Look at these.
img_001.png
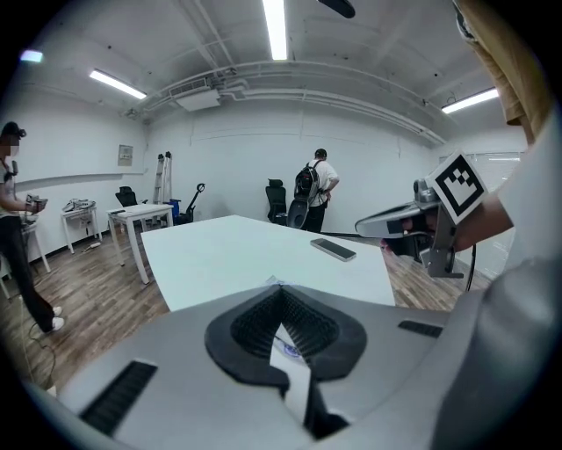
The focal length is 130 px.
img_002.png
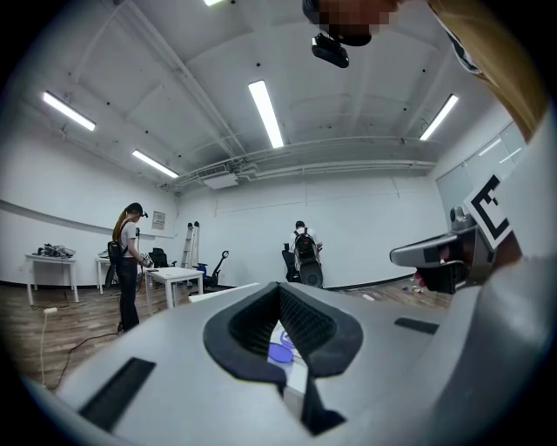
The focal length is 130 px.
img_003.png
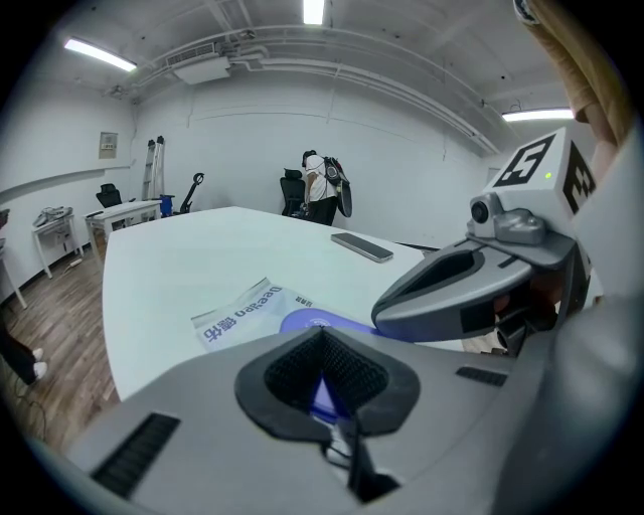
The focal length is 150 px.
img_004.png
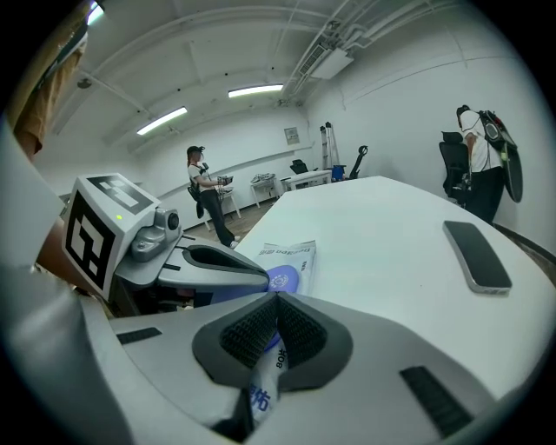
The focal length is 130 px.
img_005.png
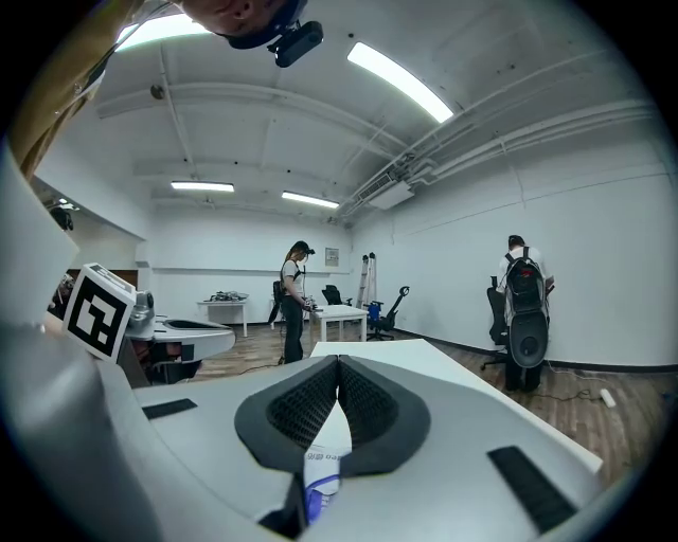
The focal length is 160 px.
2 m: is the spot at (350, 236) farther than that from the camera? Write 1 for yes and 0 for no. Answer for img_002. 1
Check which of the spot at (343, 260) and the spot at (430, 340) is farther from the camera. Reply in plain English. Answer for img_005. The spot at (343, 260) is further away.
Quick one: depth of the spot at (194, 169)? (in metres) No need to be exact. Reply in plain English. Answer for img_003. It's about 2.2 m away.
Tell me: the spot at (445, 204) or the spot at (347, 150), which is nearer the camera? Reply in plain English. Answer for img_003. The spot at (347, 150), I think.
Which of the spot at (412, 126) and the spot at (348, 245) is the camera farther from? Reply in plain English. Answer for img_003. The spot at (412, 126) is the more distant one.
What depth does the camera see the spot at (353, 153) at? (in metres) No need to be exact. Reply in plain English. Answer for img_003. The camera is 2.4 m from the spot at (353, 153).
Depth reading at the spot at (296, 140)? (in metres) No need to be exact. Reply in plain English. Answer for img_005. I'd say 2.2 m.
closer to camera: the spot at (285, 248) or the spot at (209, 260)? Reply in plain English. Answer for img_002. Should be the spot at (285, 248).
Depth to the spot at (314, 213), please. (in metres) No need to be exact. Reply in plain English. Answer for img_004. 0.4 m from the camera.
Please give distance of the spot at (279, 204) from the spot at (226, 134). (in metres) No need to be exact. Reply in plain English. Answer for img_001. That's roughly 2.1 m.
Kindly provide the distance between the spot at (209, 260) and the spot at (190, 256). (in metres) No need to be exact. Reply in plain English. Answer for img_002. Estimated: 0.6 m.
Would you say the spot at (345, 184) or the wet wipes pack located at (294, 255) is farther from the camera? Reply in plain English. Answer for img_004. The spot at (345, 184), by depth.
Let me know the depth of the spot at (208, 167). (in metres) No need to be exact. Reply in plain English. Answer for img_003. Its depth is about 2.2 m.
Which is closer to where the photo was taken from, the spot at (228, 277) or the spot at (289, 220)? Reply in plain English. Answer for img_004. The spot at (228, 277) is nearer.
